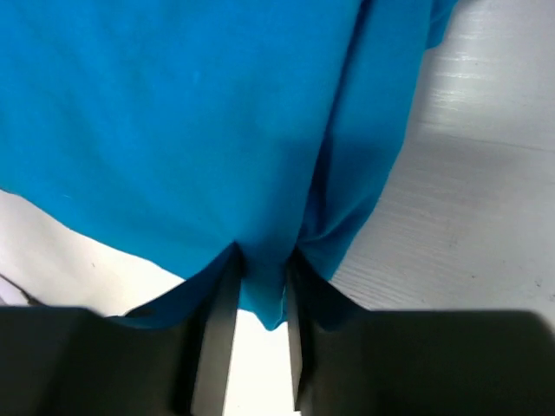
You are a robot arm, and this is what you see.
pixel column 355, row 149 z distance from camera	10.3 cm
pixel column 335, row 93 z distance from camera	9.4 cm
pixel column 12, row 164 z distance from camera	18.4 cm
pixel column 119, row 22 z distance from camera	11.0 cm
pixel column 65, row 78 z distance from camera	13.7 cm
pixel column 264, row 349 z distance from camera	23.8 cm
